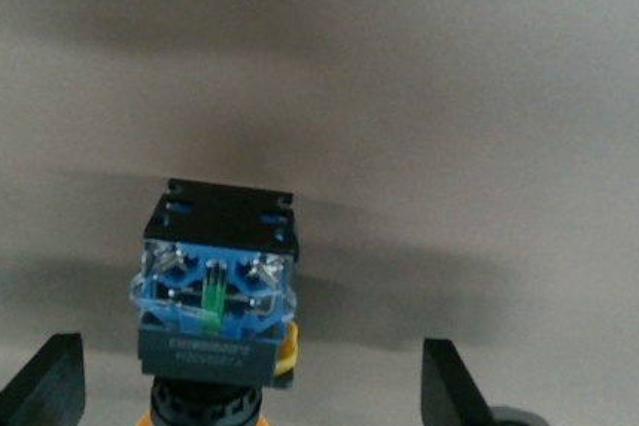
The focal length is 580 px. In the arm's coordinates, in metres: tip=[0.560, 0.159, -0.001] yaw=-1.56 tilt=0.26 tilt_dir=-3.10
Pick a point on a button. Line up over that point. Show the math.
Button: at (215, 334)
Spot straight below the gripper: (257, 350)
Gap right in the image ≈ -0.009 m
Gap up in the image ≈ 0.025 m
Image right, in the arm's axes = (cos(yaw), sin(yaw)) = (cos(-1.56), sin(-1.56)) = (0.011, -1.000)
Image up, in the arm's axes = (-sin(yaw), cos(yaw)) = (1.000, 0.011)
Move = gap right × image right + gap up × image up = -0.009 × (0.011, -1.000) + 0.025 × (1.000, 0.011) = (0.025, 0.009) m
Goal = tip + move = (0.560, 0.159) + (0.025, 0.009) = (0.585, 0.168) m
Distance to move = √(0.025² + 0.009²) = 0.027 m
Lined up already (within 0.02 m)? 0.027 ≥ 0.02, so no
